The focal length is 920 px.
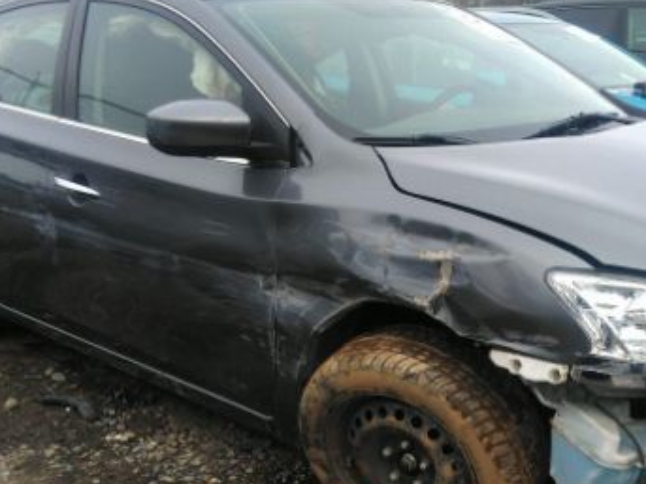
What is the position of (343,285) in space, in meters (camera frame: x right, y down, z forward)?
(0.06, 0.12, 2.64)

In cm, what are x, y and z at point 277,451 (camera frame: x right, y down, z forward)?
(-17, 78, 341)

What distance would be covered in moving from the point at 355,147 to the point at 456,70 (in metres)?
0.80

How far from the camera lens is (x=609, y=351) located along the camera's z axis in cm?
216

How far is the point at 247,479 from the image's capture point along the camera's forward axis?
10.5ft

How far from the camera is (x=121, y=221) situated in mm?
3271

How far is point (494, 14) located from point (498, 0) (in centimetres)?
897

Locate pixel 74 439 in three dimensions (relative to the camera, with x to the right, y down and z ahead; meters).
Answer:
(-0.95, 0.76, 3.60)

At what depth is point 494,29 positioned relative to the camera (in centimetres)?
394

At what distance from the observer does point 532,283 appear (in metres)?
2.26

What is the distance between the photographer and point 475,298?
7.68 ft

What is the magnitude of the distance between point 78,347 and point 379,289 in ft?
5.48

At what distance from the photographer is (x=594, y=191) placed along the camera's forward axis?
8.14 ft

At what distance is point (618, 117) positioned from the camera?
3386 millimetres

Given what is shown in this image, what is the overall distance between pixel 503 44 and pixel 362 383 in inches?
70.4

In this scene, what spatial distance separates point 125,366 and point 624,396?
2.01m

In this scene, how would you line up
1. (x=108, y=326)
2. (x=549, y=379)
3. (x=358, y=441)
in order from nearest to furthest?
(x=549, y=379) < (x=358, y=441) < (x=108, y=326)

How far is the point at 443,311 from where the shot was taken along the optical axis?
2400mm

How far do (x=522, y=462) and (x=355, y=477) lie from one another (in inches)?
23.4

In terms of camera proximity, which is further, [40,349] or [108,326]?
[40,349]

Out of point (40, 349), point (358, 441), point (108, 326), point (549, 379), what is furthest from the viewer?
point (40, 349)

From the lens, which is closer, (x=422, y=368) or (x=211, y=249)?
(x=422, y=368)

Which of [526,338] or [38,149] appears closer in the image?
[526,338]
